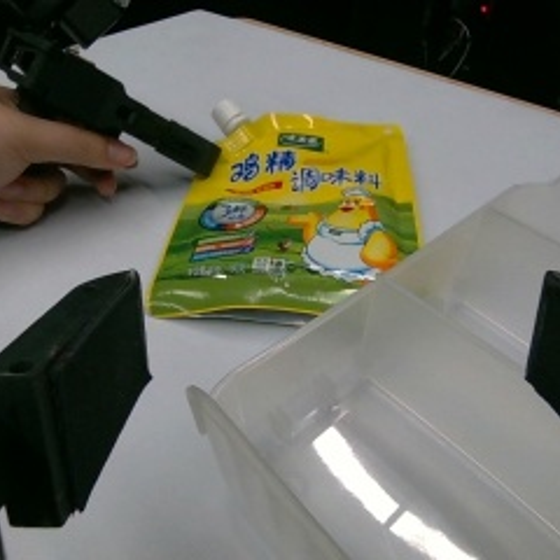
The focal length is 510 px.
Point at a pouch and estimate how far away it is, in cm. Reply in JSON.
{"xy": [288, 222], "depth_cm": 30.1}
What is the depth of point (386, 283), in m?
0.20
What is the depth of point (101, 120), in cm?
28.7
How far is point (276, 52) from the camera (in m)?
0.55
